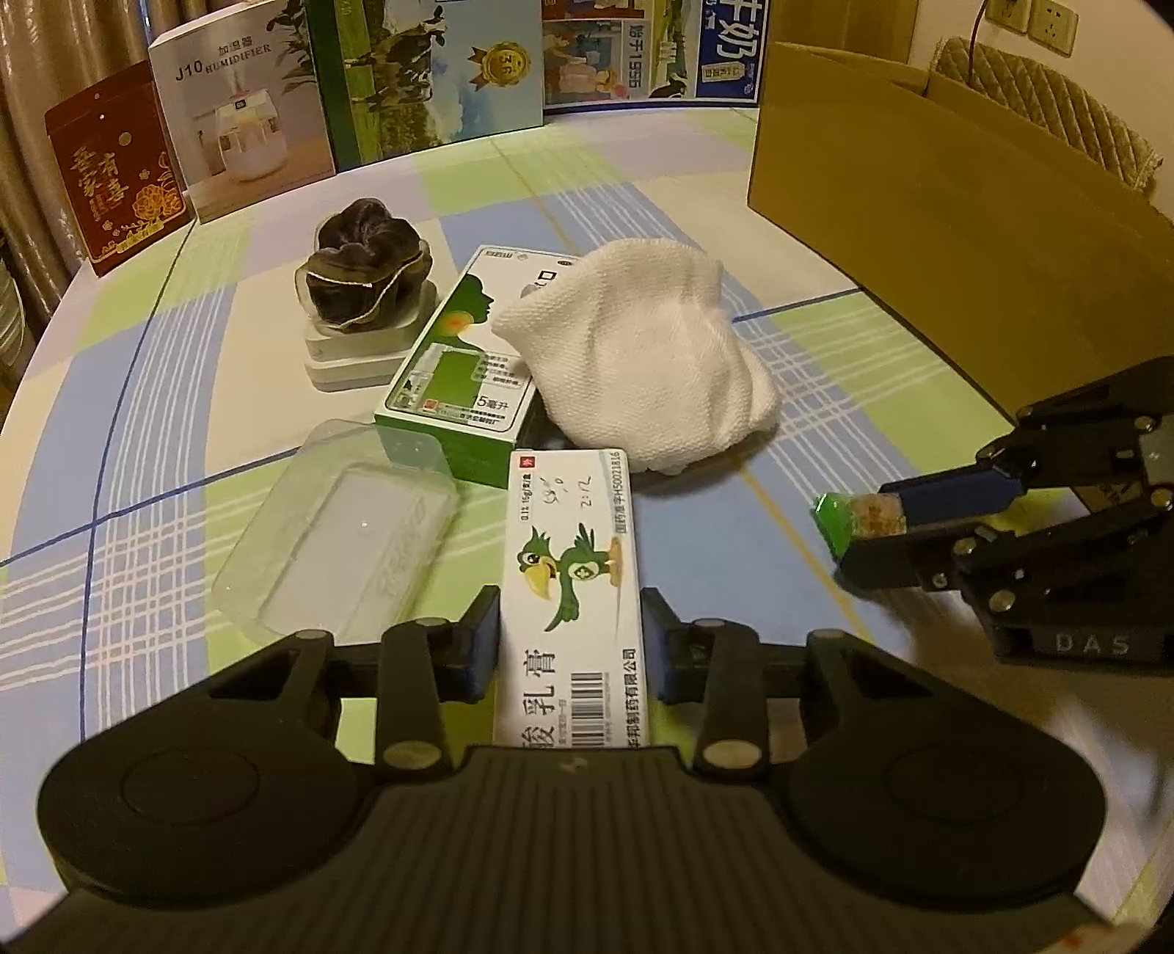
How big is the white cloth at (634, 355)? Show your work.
True span ≈ 7.7 cm
Opposite edges: (586, 255), (687, 464)
Span in pixels = √((687 - 586)² + (464 - 255)²) = 232 px
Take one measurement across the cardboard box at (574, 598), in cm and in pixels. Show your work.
True span ≈ 3.7 cm
Opposite edges: (501, 598), (638, 598)
Span in pixels = 638 - 501 = 137 px
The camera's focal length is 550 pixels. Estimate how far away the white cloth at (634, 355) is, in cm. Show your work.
Distance = focal length × true span / span in pixels = 550 × 7.7 / 232 = 18.3 cm
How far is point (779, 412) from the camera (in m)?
0.21
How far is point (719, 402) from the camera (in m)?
0.18
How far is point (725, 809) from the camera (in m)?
0.05
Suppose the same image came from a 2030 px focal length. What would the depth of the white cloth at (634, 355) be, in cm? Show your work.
Distance = focal length × true span / span in pixels = 2030 × 7.7 / 232 = 67.4 cm
